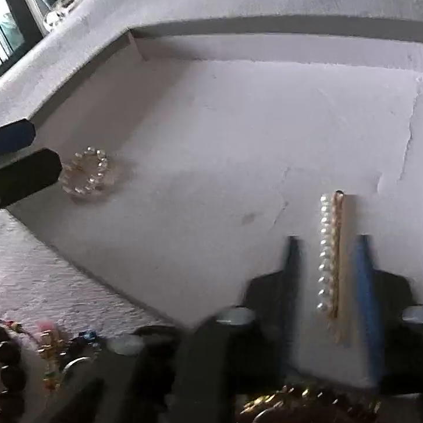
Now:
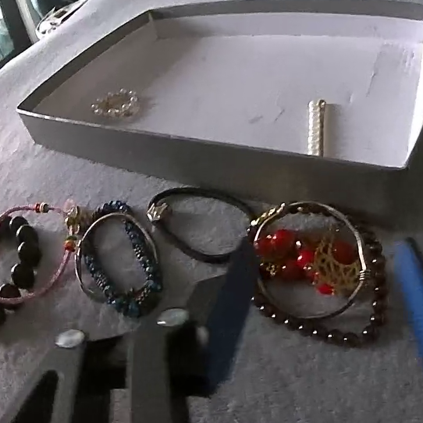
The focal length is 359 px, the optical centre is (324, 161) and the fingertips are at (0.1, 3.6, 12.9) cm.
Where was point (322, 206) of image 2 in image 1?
[335, 397]
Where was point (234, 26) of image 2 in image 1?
[231, 48]
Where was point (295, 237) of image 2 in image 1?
out of view
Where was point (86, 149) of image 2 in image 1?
[55, 241]
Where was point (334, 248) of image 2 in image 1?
out of view
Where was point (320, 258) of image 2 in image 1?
out of view
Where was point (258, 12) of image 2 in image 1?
[259, 32]
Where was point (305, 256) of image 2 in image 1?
out of view
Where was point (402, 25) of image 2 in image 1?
out of view
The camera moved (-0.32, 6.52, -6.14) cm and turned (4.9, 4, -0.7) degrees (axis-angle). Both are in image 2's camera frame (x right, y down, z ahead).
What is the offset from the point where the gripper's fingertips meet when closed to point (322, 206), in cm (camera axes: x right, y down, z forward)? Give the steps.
Same point in image 1: (335, 397)
Lens distortion: too large to triangulate
Depth by eye ≈ 15.2 cm
Right of the camera = (x - centre x) * depth / focal length = (322 - 324) * 15.2 / 359 = -0.1 cm
Down from the camera = (y - centre y) * depth / focal length = (206 - 161) * 15.2 / 359 = 1.9 cm
Offset = (right, down, depth) - fingertips = (-0.1, 1.9, 15.2) - (0.1, 3.6, 12.9) = (-0.2, -1.7, 2.3) cm
Between the fingers? no
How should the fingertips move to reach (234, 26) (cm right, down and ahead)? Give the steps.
Same point in image 1: (231, 48)
Lens distortion: too large to triangulate
Depth by eye ≈ 31.8 cm
Right of the camera ≈ -8.6 cm
Down from the camera ≈ -12.9 cm
Offset = (right, down, depth) - fingertips = (-8.6, -12.9, 31.8) - (0.1, 3.6, 12.9) = (-8.7, -16.5, 18.9) cm
Between the fingers? no
